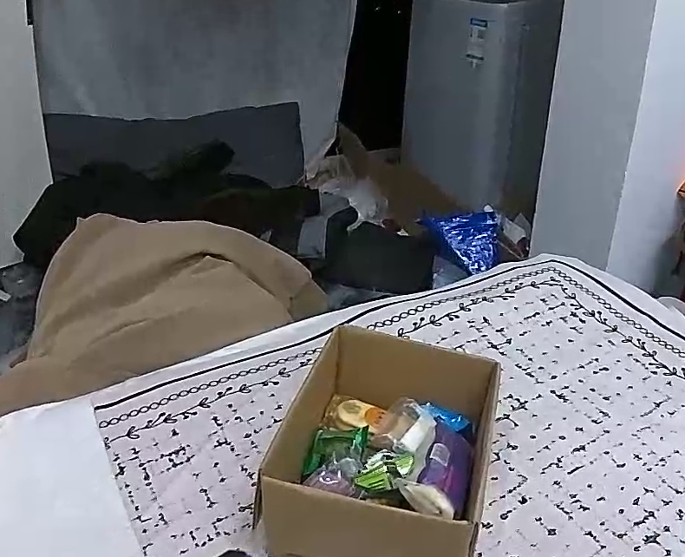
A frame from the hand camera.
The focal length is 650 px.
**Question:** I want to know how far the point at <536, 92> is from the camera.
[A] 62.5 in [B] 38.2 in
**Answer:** A

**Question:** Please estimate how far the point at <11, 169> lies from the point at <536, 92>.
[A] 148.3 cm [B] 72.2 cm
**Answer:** A

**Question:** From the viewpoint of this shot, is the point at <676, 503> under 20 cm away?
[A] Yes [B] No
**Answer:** B

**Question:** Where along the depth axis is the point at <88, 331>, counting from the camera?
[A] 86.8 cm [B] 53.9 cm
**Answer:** A

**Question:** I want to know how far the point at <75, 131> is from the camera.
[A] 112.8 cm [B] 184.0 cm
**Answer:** B

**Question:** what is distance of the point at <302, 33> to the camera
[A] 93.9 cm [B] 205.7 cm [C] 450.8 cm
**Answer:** B

